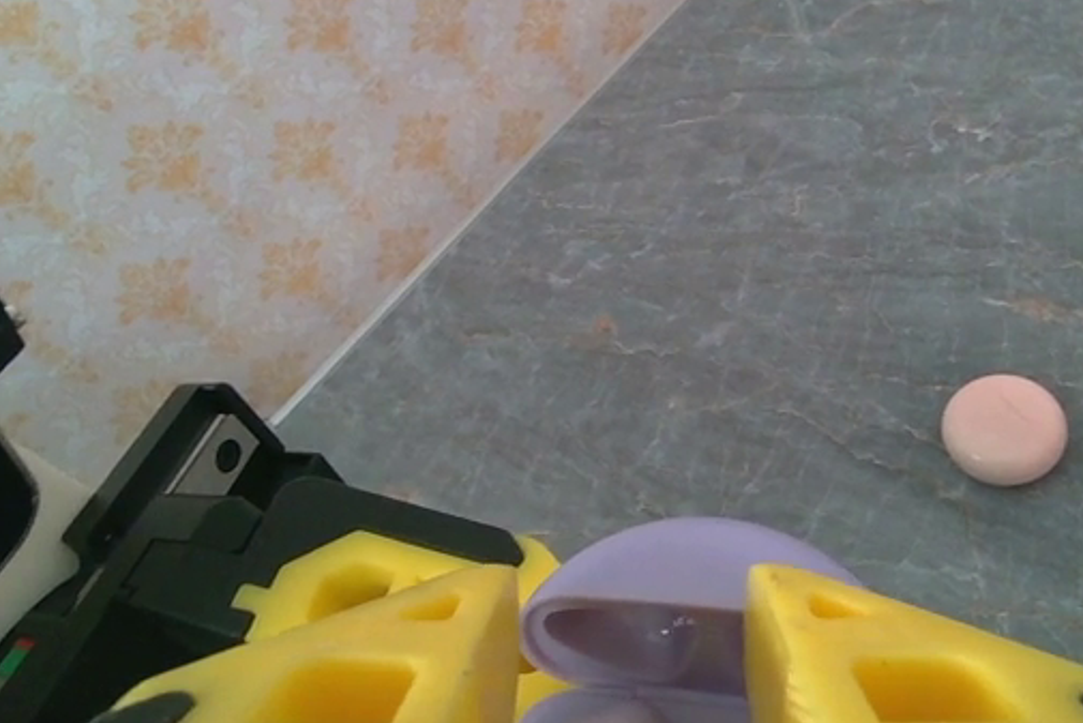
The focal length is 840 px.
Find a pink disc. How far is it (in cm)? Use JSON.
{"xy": [1006, 428], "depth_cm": 35.1}
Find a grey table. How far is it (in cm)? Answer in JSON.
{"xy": [903, 101], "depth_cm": 52.0}
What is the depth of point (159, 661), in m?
0.123
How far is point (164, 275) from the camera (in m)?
0.587
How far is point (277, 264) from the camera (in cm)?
63.8
